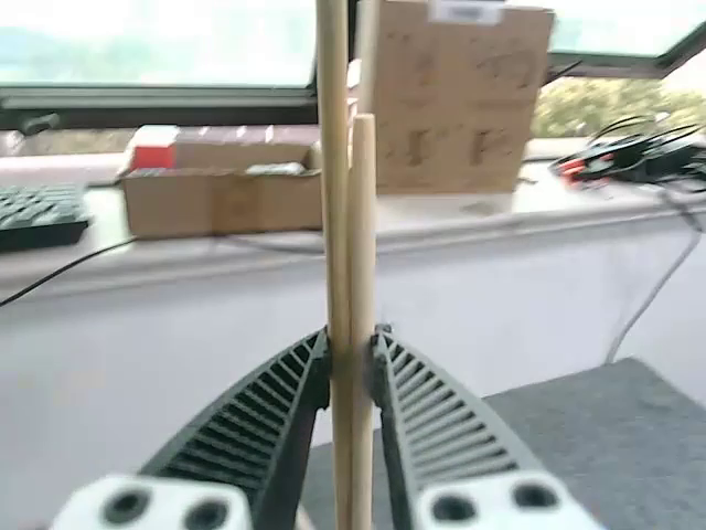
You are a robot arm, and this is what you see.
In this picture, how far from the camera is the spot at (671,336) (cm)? Around 76.6 centimetres.
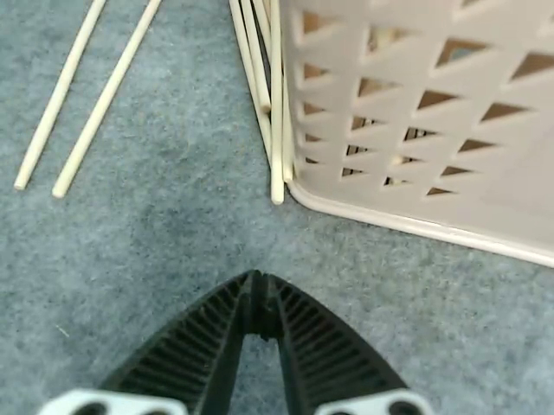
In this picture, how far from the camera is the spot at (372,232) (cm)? Around 17.0 centimetres.
